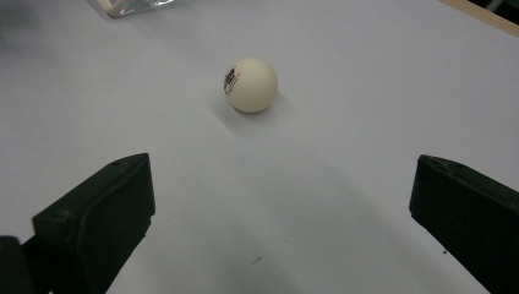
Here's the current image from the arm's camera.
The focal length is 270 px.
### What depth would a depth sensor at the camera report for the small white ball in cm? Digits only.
17.8

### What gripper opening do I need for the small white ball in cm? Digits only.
3.7

